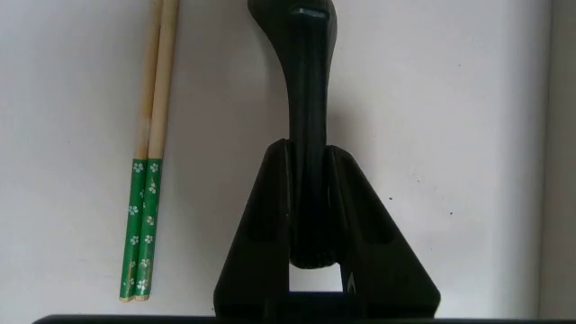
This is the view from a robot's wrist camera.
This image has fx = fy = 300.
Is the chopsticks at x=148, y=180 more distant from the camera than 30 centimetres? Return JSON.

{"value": false}

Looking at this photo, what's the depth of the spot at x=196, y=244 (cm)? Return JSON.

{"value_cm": 16.9}

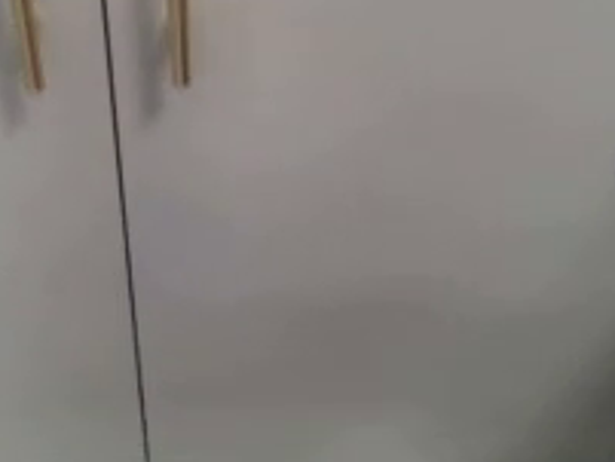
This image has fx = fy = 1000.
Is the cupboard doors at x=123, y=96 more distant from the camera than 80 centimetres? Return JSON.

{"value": false}

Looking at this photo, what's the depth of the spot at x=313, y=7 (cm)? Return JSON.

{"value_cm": 54.0}

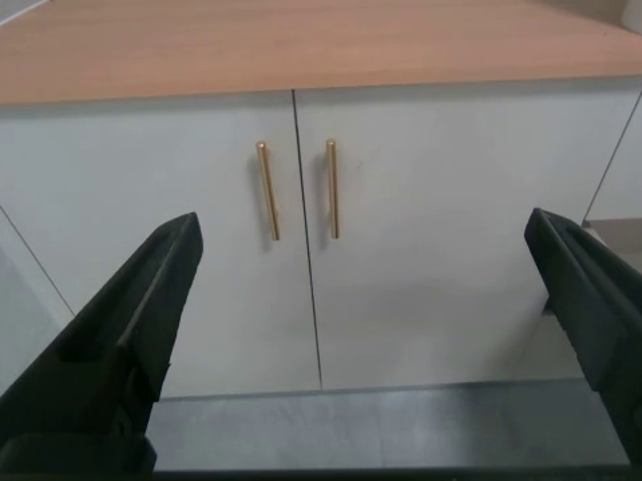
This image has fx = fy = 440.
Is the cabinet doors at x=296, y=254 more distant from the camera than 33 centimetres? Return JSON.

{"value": true}

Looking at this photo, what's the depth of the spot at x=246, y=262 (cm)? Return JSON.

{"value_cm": 63.9}

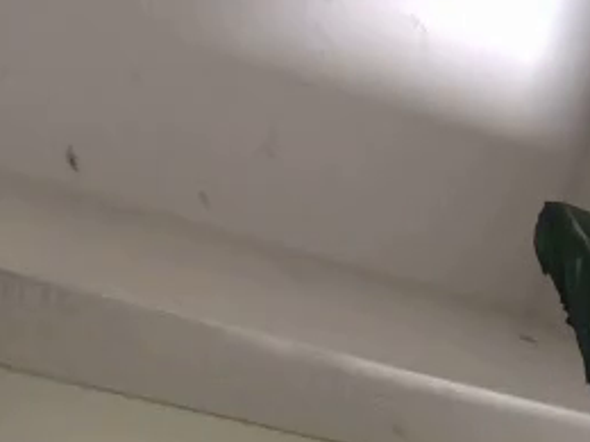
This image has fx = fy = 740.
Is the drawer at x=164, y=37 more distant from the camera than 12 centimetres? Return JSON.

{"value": true}

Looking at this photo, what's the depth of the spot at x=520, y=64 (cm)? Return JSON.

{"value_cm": 29.3}

